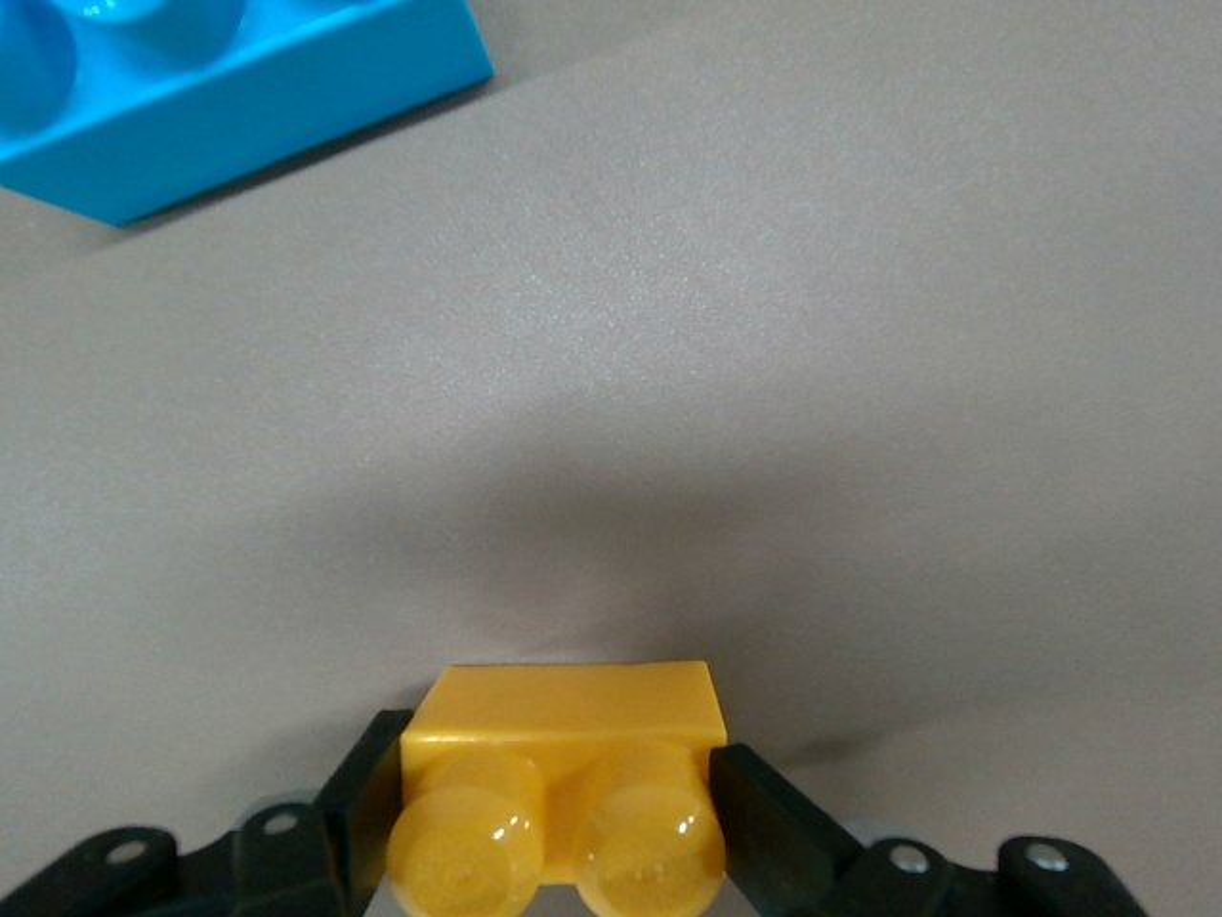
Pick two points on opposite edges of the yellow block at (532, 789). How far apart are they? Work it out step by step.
Physical size ≈ 5.7 cm
Endpoints: (405, 789), (705, 789)
Size in the image = 705 - 405 = 300 px
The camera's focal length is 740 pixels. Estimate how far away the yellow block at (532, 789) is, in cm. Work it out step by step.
Distance = focal length * physical size / size in the image = 740 * 5.7 / 300 = 14.1 cm
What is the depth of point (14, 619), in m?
0.172
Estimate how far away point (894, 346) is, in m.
0.167
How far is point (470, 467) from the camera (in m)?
0.170
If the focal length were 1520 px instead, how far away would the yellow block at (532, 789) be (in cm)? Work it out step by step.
Distance = focal length * physical size / size in the image = 1520 * 5.7 / 300 = 28.9 cm
